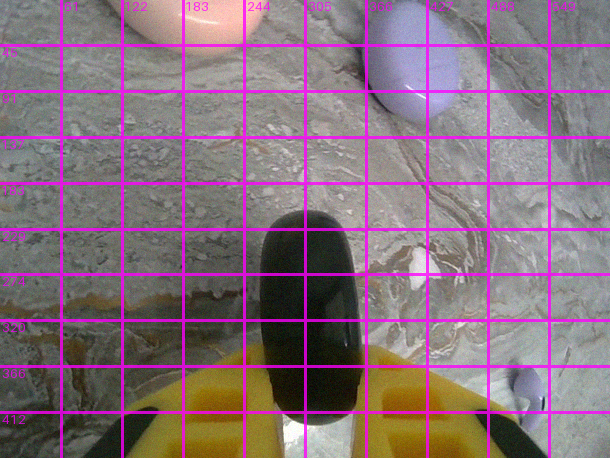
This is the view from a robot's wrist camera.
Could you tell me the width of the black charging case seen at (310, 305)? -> 19mm
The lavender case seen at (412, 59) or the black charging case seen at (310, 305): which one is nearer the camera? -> The black charging case
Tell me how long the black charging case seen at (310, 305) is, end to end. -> 45mm
